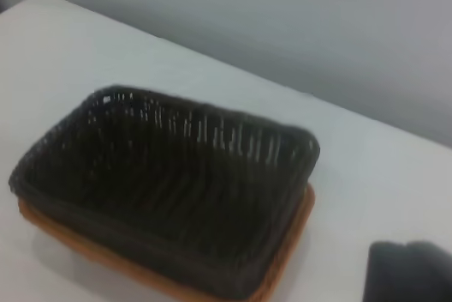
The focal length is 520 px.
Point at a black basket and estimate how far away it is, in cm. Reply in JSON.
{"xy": [170, 177], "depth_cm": 68.2}
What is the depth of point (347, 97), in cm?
83.8
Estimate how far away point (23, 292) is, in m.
0.58
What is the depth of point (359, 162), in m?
0.71
